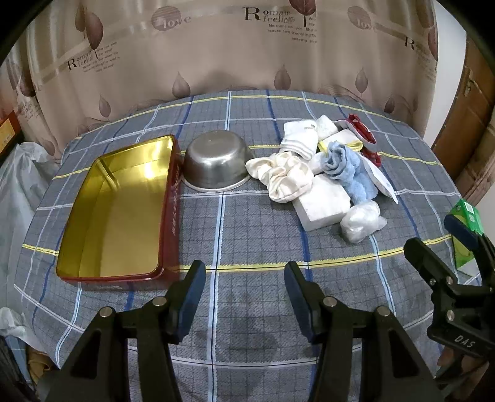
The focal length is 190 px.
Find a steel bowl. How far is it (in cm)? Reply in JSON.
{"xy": [215, 164], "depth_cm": 25.7}
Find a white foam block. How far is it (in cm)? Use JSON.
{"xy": [323, 203], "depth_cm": 22.0}
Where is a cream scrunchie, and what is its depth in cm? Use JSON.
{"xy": [286, 177], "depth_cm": 22.8}
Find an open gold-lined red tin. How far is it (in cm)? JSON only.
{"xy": [121, 207], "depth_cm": 26.1}
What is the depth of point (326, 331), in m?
0.061
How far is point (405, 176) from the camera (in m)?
0.287
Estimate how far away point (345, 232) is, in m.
0.206
